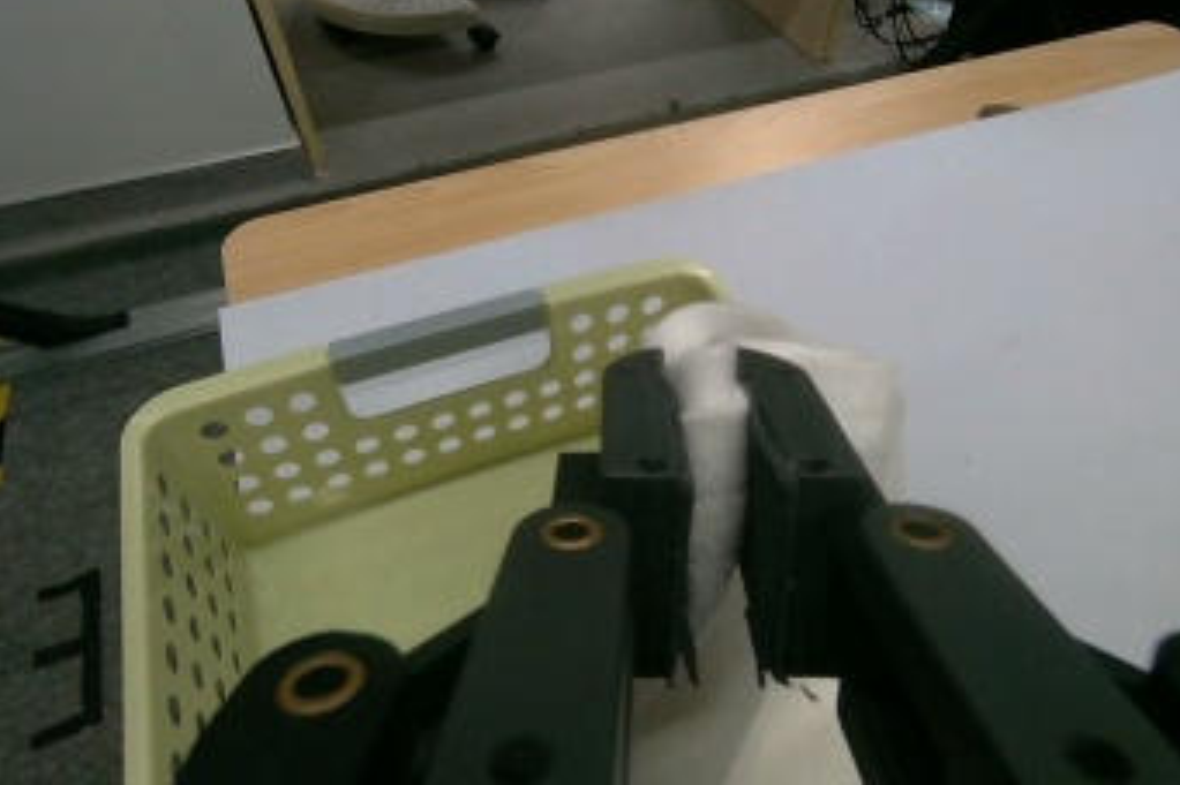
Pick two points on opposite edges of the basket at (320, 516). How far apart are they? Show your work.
True size: about 21.5 cm
Opposite edges: (126, 609), (714, 284)
Size in pixels = sqrt((714 - 126)^2 + (609 - 284)^2) = 672 px
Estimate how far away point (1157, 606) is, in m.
0.298
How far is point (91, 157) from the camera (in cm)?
121.6
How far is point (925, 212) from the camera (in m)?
0.451
